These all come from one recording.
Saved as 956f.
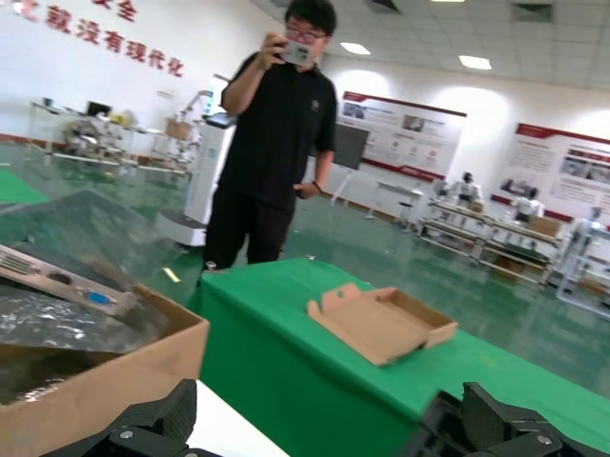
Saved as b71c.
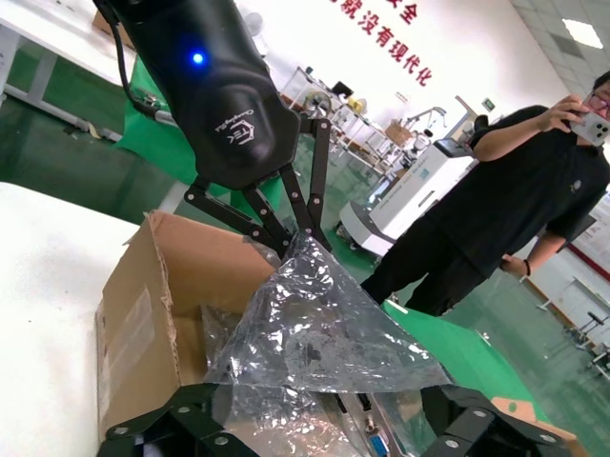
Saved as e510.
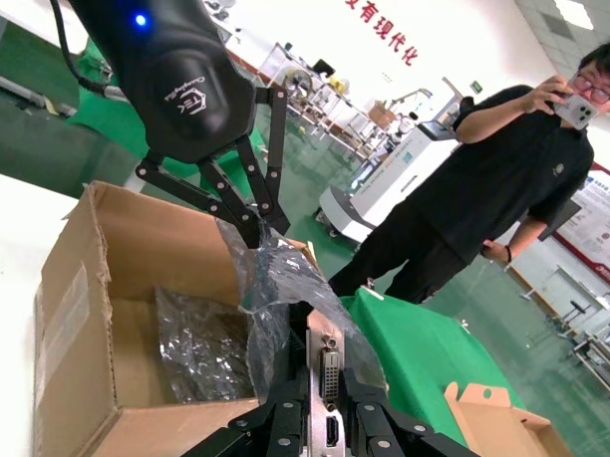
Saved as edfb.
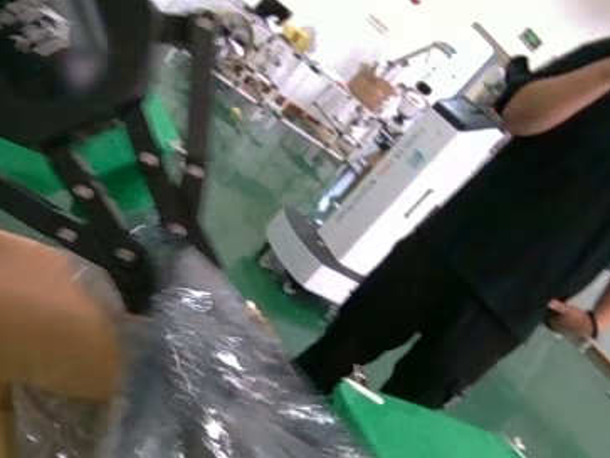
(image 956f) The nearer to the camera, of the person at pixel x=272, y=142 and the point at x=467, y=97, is the person at pixel x=272, y=142.
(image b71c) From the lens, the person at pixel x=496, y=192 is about 1.49 m away.
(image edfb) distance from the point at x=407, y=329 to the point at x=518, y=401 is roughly 3.49 m
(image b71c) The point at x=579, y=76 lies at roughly 6.61 m from the camera.
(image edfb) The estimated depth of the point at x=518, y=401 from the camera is 4.87 m.
